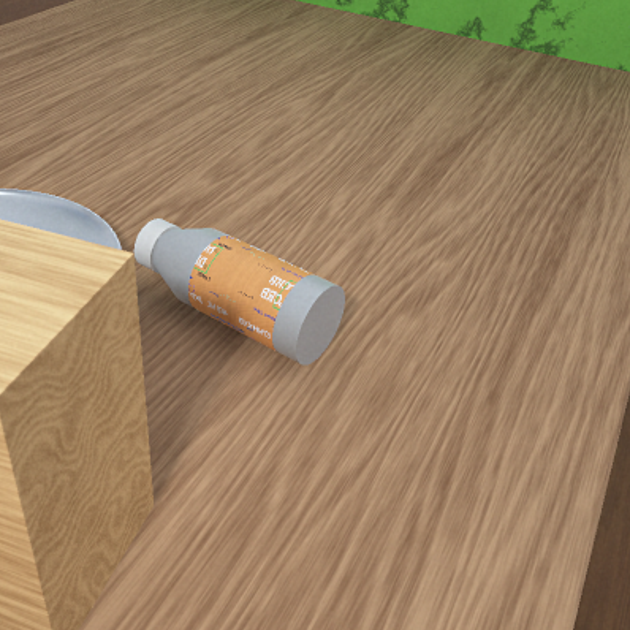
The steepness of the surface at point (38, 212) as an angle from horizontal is 20 deg.
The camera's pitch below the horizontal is 38 deg.
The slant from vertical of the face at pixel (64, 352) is 0 deg.
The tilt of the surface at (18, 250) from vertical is 90 deg.
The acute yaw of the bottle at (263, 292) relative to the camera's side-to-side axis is 34 deg.
